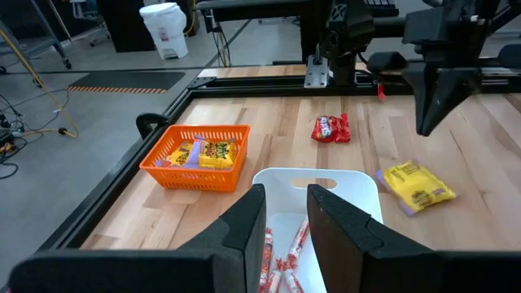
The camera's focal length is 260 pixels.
### Should the gripper move right or left so that it ends up farther from the shiny red packet seen at (331, 130)? Return JSON.
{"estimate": "left"}

### To line up with the yellow packet seen at (420, 190), should the gripper slide right or left? Return JSON.
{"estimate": "right"}

### Is 8 in forward too short, in the sense that the gripper's fingertips would stop short of the orange bin seen at (217, 180)? Return JSON.
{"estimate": true}

### When the yellow packet seen at (420, 190) is moved to the orange bin seen at (217, 180), does it go right or left in the photo? Return JSON.
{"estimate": "left"}

### So if the arm pushes the gripper 8 in forward, do the fingertips end up past the shiny red packet seen at (331, 130) or not? Return JSON.
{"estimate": false}

### Is it true that advancing the gripper 10 in would make its fingertips overshoot the yellow packet seen at (420, 190)? Return JSON.
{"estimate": true}

